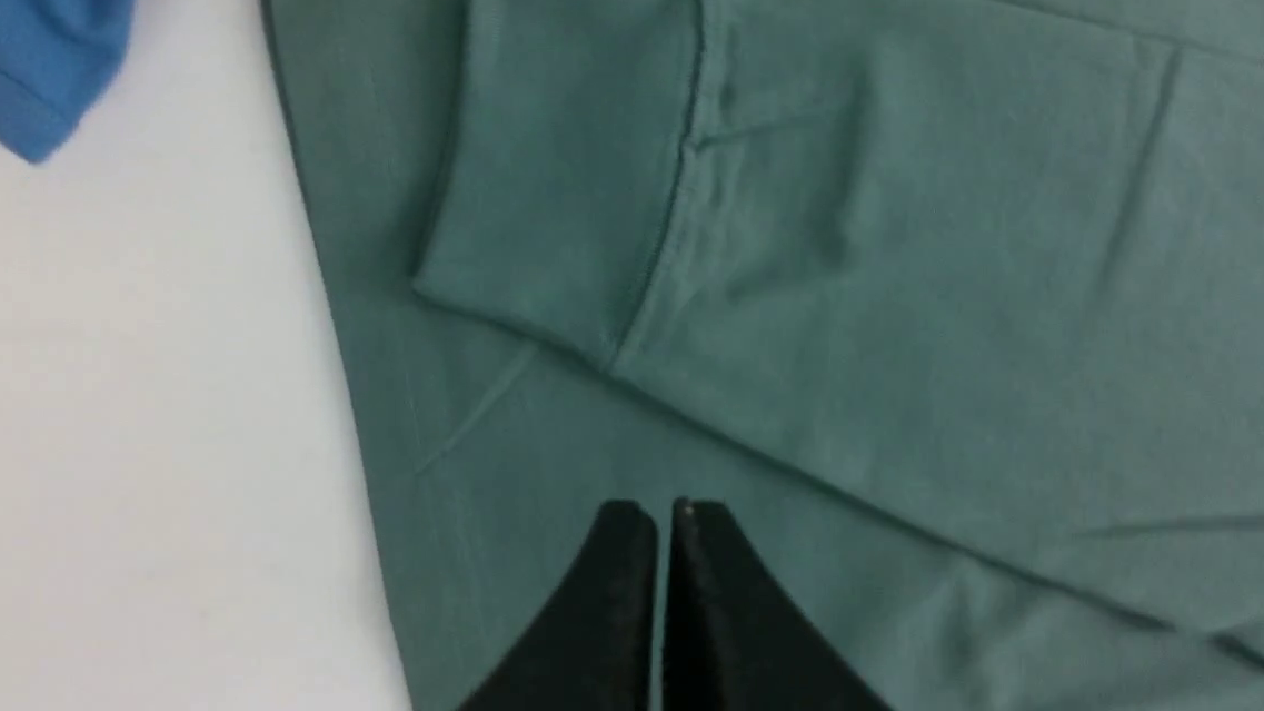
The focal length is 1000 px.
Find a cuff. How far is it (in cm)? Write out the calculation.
Location: (583, 50)
Edges: (455, 134), (676, 177)
Size in pixels = sqrt((676 - 455)^2 + (177 - 134)^2) = 225 px
True size: about 5.5 cm
Distance from the camera = focal length * true size / size in pixels = 1000 * 5.5 / 225 = 24.4 cm
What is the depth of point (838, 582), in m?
0.26
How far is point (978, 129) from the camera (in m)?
0.24
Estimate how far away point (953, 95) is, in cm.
24.4
